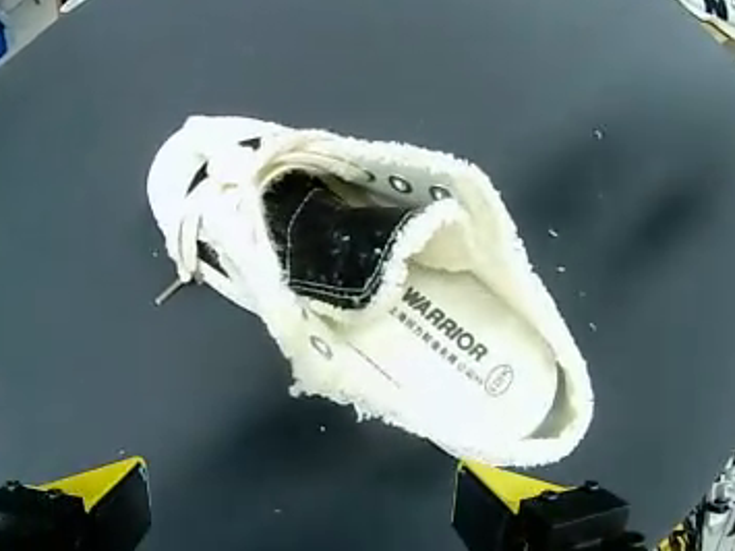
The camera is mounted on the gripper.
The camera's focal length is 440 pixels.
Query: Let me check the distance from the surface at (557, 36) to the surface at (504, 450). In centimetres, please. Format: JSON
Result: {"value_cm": 32.9}
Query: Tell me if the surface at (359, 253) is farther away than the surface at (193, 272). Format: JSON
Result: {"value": false}
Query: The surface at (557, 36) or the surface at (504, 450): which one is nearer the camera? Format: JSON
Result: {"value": "surface at (504, 450)"}
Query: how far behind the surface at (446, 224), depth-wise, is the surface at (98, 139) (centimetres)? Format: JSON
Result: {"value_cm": 12.2}
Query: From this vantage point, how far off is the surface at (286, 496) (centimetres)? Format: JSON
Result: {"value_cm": 20.9}
